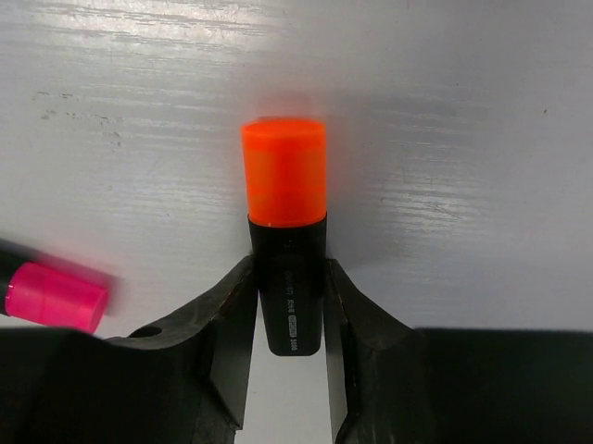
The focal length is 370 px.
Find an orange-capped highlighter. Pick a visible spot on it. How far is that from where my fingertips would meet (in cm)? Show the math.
Where the fingertips would meet: pixel (290, 266), depth ≈ 14.9 cm
Orange-capped highlighter: pixel (283, 148), depth ≈ 10.9 cm
Ahead = object depth - fingertip depth = 10.9 - 14.9 = -4.0 cm
Right of the fingertips ≈ -0.1 cm
Down from the fingertips ≈ -4.0 cm
Total distance = sqrt(ahead^2 + right^2 + down^2) = sqrt((-4.0)^2 + (-0.1)^2 + (-4.0)^2) = 5.7 cm
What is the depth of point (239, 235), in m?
0.142
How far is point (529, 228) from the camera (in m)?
0.141
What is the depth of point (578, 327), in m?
0.169
